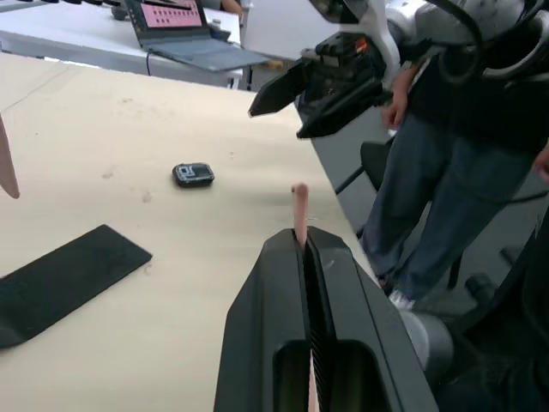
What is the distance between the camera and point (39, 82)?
0.503 m

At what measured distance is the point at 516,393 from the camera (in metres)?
0.287

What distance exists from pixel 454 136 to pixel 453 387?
0.673 meters

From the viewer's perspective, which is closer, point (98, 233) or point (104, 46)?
point (98, 233)

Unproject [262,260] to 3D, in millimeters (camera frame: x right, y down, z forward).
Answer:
(-2, 12, 74)

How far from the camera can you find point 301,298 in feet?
0.211

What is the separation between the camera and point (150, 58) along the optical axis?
80.9 centimetres

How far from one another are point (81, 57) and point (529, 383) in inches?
39.67

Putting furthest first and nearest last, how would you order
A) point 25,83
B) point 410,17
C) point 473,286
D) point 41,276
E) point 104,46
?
point 104,46 > point 473,286 > point 25,83 > point 410,17 > point 41,276

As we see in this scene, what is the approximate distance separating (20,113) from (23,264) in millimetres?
268

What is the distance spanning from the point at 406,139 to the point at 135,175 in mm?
733

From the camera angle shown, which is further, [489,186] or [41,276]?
[489,186]

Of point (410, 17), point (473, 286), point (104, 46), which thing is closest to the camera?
point (410, 17)

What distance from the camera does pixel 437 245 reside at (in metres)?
0.912

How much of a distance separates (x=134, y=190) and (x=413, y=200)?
30.81 inches

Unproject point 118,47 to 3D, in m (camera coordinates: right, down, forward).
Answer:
(-0.379, -0.396, 0.832)

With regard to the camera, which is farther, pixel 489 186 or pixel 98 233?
pixel 489 186

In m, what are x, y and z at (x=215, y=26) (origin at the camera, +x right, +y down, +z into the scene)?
(-0.186, -0.603, 1.118)

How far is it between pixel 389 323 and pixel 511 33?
335 millimetres

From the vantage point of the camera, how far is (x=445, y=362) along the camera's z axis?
0.337m

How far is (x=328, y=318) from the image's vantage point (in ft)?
0.203

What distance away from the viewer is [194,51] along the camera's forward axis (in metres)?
0.891

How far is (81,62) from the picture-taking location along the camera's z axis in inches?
32.28
